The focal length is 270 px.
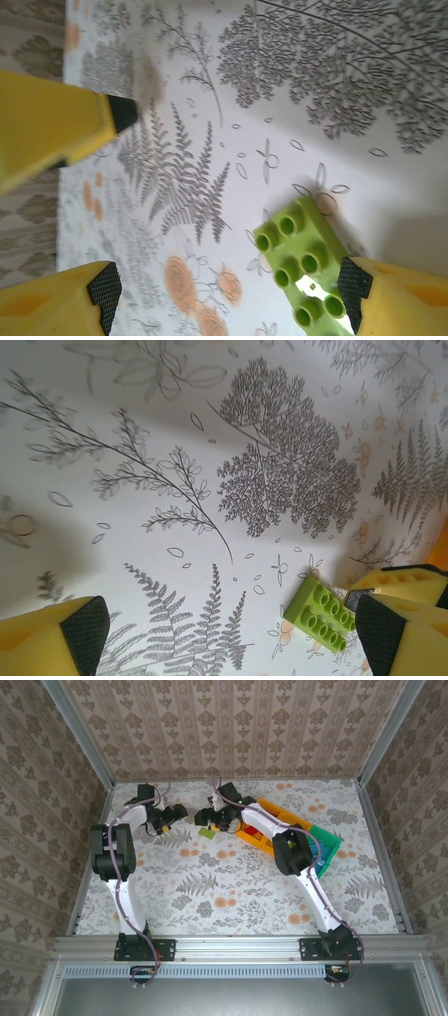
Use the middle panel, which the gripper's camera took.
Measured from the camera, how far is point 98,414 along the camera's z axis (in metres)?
0.10

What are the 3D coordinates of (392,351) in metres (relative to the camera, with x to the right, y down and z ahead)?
(0.120, -0.113, 0.195)

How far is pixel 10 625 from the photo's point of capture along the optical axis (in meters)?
0.07

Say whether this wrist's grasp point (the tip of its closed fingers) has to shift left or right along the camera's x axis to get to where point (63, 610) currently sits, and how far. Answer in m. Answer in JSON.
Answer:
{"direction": "left", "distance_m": 0.050}

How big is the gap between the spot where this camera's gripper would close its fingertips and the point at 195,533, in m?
0.04

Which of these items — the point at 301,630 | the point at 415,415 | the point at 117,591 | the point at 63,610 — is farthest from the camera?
the point at 415,415

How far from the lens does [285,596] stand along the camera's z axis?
0.17m

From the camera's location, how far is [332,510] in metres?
0.18

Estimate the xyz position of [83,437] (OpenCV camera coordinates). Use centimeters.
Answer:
(-5.2, -2.6, 9.8)

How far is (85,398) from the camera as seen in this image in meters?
0.10

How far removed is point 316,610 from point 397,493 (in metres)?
0.13

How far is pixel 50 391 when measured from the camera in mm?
91

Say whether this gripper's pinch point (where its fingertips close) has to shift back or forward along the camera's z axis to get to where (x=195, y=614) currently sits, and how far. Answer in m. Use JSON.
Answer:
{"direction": "forward", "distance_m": 0.043}

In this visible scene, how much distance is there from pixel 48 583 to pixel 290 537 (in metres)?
0.12

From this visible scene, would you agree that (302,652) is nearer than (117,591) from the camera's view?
No

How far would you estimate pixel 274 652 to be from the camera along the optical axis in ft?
0.57

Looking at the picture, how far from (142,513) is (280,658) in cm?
13.7

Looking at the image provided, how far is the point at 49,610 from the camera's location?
0.08m

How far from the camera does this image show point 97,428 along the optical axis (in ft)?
0.33

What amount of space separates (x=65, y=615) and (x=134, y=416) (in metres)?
0.07

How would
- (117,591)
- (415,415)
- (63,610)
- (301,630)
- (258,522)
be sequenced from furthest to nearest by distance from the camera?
1. (415,415)
2. (301,630)
3. (258,522)
4. (117,591)
5. (63,610)

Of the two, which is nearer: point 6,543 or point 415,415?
point 6,543

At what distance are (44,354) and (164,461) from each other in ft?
0.17

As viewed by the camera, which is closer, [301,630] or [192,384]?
[192,384]

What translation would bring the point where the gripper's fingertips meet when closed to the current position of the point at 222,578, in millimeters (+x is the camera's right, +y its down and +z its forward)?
(-4, 3, 49)

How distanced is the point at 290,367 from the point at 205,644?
154 mm

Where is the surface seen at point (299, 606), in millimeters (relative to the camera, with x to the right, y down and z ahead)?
(46, 62, 171)
